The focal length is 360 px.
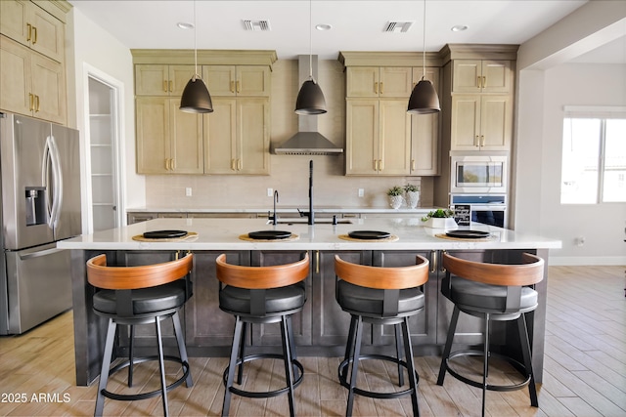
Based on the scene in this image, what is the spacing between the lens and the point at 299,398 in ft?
6.67

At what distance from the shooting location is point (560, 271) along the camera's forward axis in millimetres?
4961

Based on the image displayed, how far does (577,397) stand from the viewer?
2.06 metres

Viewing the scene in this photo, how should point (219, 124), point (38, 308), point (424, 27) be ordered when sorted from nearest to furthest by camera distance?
1. point (38, 308)
2. point (424, 27)
3. point (219, 124)

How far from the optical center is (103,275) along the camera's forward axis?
68.6 inches

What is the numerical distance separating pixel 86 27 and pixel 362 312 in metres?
3.90

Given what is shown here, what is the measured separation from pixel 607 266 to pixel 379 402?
511 centimetres

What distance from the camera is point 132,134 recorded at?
4.59 metres

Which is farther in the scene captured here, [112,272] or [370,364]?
[370,364]

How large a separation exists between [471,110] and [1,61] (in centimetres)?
461

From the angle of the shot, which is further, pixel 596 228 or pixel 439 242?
pixel 596 228

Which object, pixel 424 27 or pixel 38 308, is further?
pixel 424 27

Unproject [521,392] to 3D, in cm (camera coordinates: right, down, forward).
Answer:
(122, 107, 212)

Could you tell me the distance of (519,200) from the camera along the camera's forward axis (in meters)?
4.45

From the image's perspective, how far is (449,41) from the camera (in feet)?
14.0

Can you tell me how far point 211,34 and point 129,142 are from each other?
66.1 inches

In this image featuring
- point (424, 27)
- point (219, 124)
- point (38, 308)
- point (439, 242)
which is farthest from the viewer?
point (219, 124)

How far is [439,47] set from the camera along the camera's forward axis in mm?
4441

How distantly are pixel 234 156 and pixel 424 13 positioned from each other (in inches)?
106

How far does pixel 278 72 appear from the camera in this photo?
16.1 feet

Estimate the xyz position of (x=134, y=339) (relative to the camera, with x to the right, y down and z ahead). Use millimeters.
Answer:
(-1175, 863, 2387)

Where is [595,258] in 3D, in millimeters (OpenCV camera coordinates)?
(4174, 738, 5363)

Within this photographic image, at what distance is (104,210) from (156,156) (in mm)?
933
